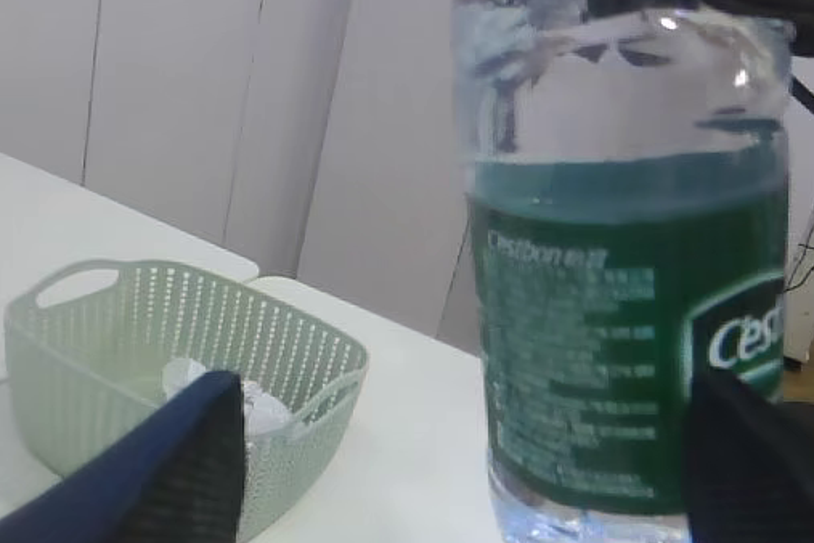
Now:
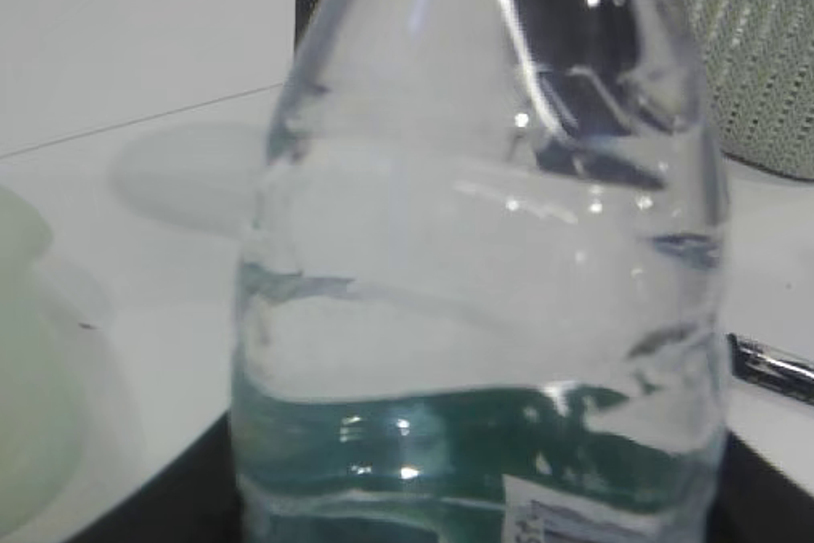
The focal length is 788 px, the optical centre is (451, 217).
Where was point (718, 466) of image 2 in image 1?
on the gripper
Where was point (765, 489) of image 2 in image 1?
on the gripper
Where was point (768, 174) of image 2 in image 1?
out of view
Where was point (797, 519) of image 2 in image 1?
on the gripper
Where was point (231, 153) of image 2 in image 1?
out of view
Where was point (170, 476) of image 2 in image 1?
on the gripper
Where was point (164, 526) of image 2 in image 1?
on the gripper
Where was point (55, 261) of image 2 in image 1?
out of view
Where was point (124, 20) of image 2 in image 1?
out of view
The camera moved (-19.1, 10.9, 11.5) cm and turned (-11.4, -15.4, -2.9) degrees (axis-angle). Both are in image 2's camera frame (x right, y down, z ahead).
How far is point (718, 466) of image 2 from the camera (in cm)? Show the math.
Same point in image 1: it moves with the camera, so can't triangulate
Estimated depth ≈ 8.8 cm
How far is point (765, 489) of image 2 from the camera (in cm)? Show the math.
Same point in image 1: it moves with the camera, so can't triangulate
Estimated depth ≈ 8.4 cm
